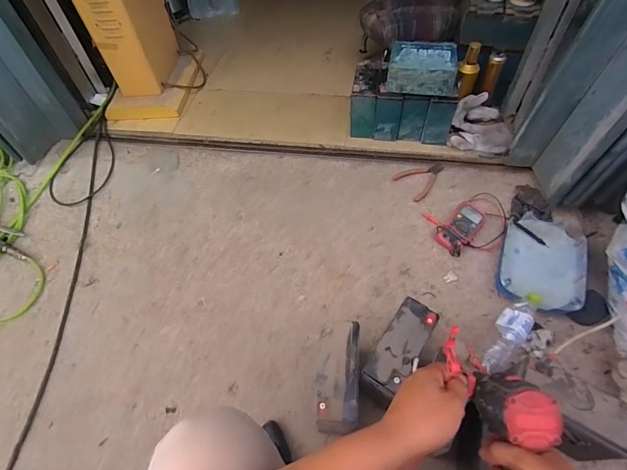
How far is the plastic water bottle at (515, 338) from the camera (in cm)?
76.6
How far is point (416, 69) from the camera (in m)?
0.95
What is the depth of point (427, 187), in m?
1.02
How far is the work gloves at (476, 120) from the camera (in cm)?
107.9
